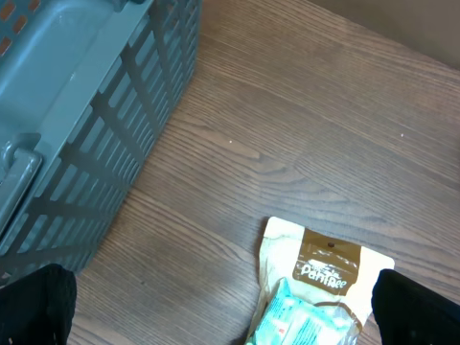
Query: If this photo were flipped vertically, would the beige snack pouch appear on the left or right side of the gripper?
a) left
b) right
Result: b
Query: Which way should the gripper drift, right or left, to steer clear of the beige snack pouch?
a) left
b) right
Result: a
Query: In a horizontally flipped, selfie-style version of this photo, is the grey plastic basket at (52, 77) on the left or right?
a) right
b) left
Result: a
